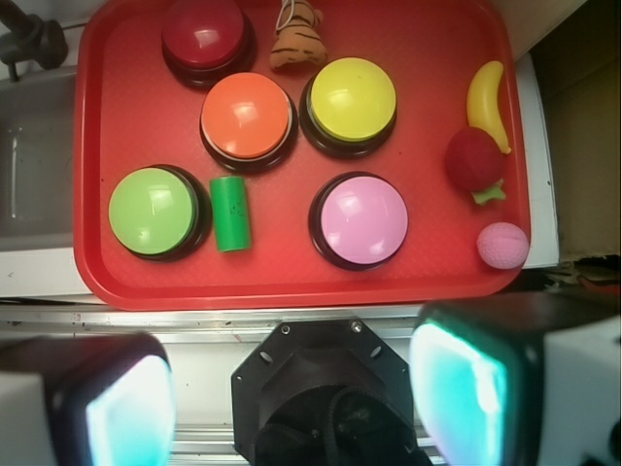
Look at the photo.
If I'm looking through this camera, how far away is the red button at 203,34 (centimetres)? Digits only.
27.3
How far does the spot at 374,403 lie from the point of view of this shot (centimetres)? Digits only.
19.4
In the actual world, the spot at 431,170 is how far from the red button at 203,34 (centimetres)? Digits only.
24.0
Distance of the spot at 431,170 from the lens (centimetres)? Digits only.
29.7
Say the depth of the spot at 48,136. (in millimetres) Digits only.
310
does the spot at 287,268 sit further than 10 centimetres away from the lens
yes
